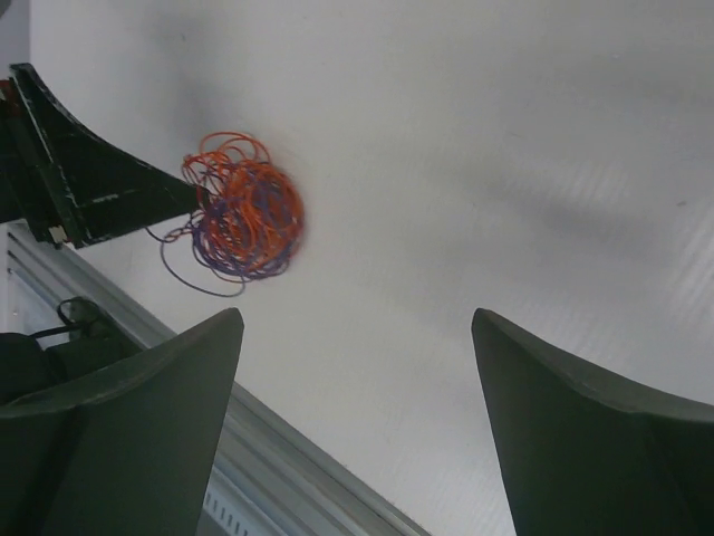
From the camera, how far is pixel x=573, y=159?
About 23.1 centimetres.

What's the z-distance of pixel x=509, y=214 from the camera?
Roughly 25.2 centimetres from the viewpoint.

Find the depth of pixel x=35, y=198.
It's roughly 24.7 centimetres from the lens.

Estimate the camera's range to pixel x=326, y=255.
Close to 32.3 centimetres.

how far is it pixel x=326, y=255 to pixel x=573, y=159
The distance is about 17.4 centimetres.

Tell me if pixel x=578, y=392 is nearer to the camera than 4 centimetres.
No.

